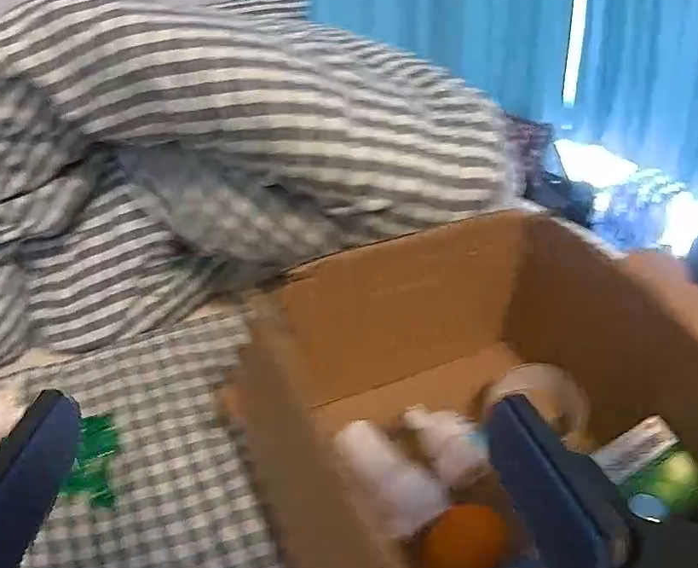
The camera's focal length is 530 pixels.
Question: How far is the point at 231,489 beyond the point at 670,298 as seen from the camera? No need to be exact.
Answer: approx. 0.06 m

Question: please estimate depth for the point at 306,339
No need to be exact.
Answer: approx. 0.39 m

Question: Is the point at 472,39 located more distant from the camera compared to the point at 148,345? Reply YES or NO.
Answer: YES

